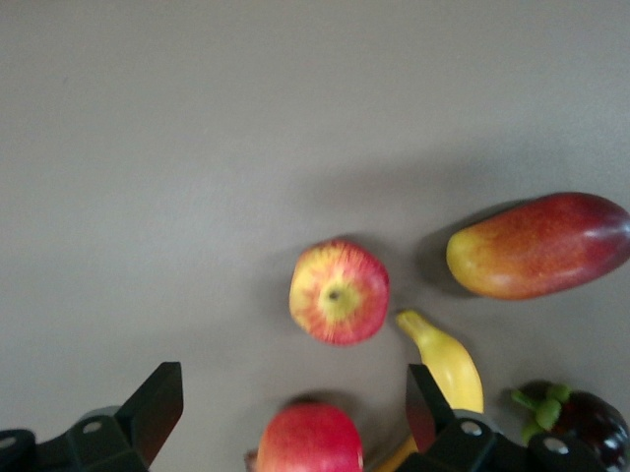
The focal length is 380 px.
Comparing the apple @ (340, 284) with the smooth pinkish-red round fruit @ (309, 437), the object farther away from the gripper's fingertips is the smooth pinkish-red round fruit.
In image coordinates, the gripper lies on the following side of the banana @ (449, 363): left.
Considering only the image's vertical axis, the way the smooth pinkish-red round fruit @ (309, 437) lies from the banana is down.
